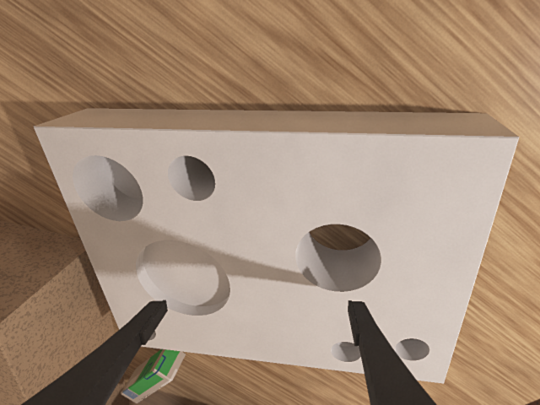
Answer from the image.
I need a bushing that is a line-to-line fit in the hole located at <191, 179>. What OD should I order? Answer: roughly 0.022 metres
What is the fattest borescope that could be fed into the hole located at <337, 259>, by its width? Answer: roughly 0.040 metres
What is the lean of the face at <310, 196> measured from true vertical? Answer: roughly 90 deg
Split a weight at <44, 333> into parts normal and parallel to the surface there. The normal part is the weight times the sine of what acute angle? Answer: roughly 0 deg
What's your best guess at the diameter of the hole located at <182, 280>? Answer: roughly 0.053 metres
